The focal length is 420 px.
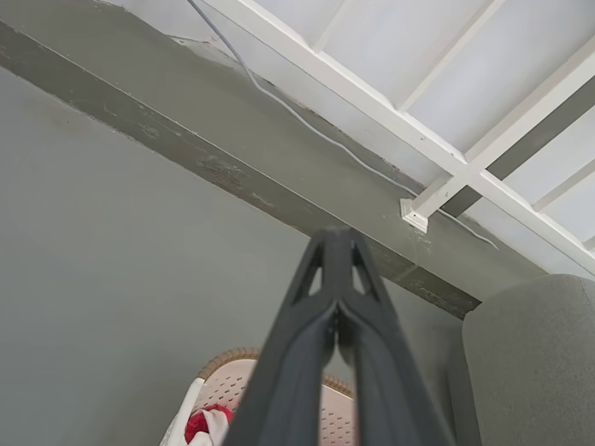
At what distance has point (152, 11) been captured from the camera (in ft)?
2.765

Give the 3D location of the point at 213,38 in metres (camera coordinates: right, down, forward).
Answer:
(-0.181, -0.398, 0.906)

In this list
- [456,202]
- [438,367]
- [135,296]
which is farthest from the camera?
[456,202]

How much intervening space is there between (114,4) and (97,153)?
1.153ft

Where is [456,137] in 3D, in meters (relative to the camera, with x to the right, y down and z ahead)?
(0.411, -0.224, 1.063)

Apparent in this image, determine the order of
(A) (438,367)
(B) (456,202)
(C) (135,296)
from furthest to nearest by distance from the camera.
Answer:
(B) (456,202), (A) (438,367), (C) (135,296)

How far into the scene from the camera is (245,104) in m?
0.851

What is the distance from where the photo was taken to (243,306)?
2.085 feet

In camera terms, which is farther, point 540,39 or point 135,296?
point 540,39

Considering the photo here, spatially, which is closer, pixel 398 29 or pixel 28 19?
pixel 28 19

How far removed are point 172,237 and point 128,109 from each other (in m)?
0.225

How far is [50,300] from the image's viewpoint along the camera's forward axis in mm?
493

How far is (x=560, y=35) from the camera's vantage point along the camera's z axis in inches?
34.53

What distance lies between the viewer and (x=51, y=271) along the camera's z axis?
1.687 feet

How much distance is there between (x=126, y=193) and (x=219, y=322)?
24.2 centimetres

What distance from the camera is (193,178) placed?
744mm

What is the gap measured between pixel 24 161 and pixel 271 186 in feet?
1.210

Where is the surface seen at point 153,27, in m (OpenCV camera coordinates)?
(-0.287, -0.390, 0.839)

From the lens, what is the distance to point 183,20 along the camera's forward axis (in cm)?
86.5

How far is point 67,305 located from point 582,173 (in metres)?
0.938

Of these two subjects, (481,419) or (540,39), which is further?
(540,39)

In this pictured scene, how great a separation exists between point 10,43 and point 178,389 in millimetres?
567

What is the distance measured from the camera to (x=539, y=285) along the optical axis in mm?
646
